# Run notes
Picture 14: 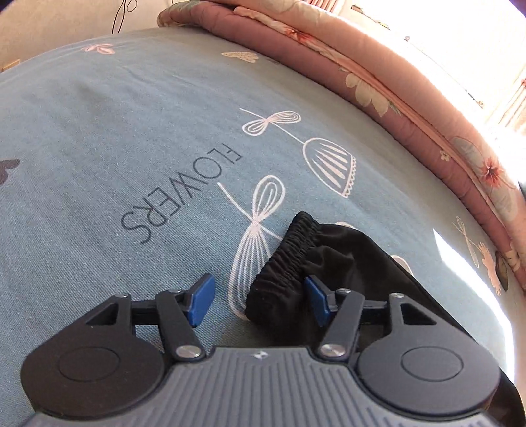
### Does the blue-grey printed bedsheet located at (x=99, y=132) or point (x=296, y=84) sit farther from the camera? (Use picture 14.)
Point (x=296, y=84).

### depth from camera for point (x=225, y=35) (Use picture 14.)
537 millimetres.

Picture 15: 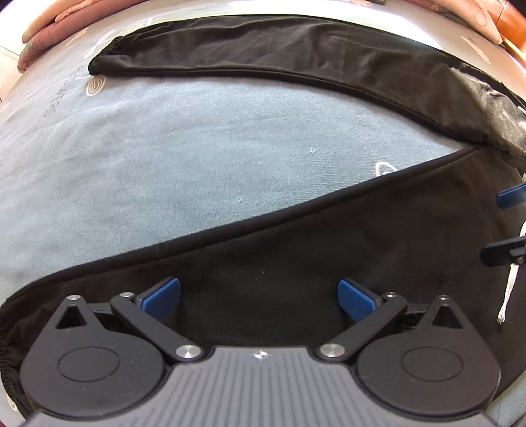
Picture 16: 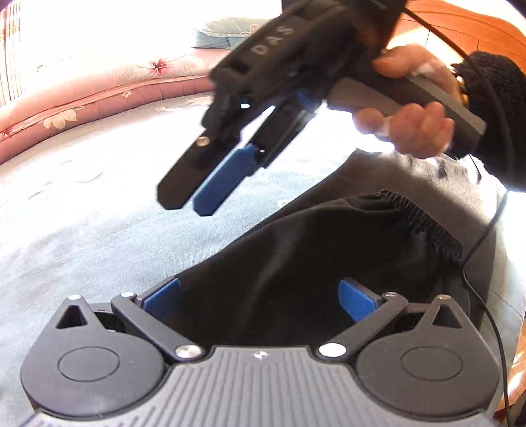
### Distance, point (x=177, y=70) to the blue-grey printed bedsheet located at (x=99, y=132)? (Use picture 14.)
205 millimetres.

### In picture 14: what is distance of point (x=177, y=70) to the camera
327 millimetres.

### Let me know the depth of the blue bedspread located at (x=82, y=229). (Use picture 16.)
237 millimetres.

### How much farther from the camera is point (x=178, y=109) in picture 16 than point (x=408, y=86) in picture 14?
186 millimetres.

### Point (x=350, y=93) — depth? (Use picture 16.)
129 millimetres.

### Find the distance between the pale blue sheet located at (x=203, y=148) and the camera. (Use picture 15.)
191 millimetres.

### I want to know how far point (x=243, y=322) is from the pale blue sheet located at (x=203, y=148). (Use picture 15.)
137 millimetres.

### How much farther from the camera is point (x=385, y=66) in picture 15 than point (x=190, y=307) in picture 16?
84 millimetres.

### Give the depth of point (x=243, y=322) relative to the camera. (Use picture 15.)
137 millimetres.

